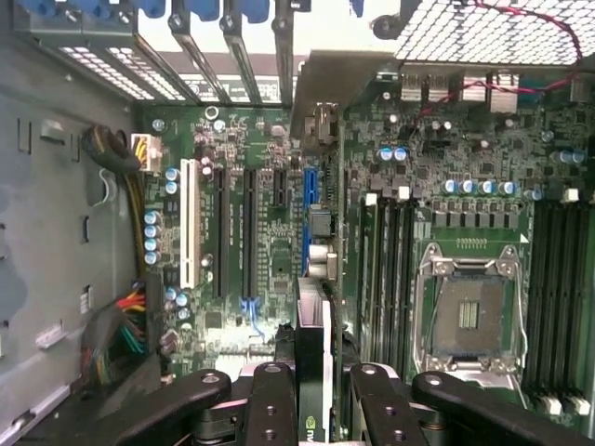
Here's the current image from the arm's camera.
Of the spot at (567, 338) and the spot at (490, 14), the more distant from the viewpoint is the spot at (567, 338).
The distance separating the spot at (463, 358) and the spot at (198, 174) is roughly 23cm.
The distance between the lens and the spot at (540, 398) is 26cm.
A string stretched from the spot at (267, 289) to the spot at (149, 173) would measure 11cm.
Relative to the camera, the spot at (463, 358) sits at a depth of 26cm.
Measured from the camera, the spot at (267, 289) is 26cm away.
